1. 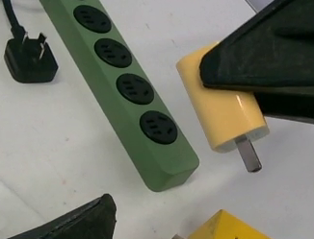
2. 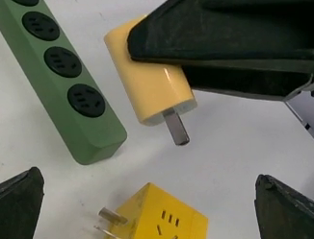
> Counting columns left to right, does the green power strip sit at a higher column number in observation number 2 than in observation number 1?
no
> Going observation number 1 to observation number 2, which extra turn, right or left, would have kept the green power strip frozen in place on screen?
left
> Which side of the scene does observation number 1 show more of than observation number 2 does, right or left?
left
